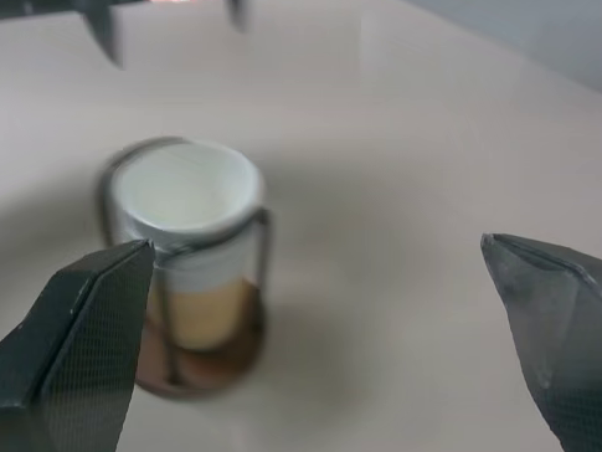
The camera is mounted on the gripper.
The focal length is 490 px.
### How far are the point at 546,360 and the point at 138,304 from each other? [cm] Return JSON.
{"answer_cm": 7.1}

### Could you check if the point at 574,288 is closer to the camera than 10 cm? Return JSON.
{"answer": true}

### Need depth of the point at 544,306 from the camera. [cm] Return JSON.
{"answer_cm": 8.3}

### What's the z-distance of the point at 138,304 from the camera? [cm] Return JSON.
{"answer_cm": 9.1}

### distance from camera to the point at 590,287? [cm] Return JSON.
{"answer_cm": 7.3}

